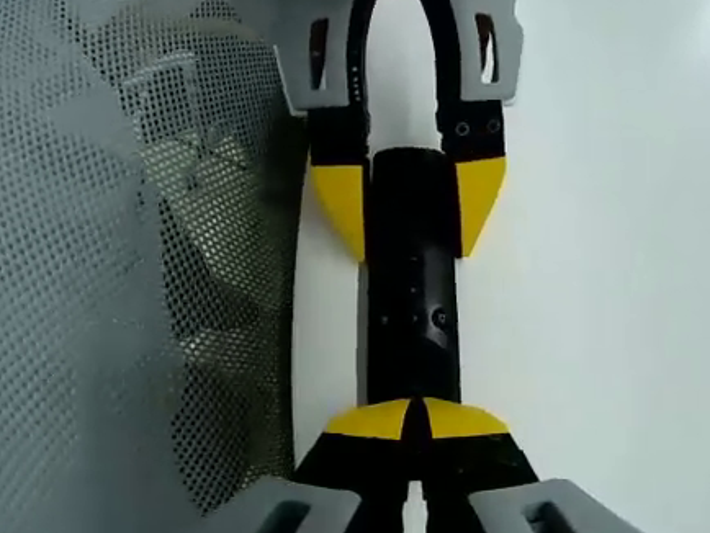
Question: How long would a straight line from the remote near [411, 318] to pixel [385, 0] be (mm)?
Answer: 289

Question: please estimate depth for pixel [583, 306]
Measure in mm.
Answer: 147

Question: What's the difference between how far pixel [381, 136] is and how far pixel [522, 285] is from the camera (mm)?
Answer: 39

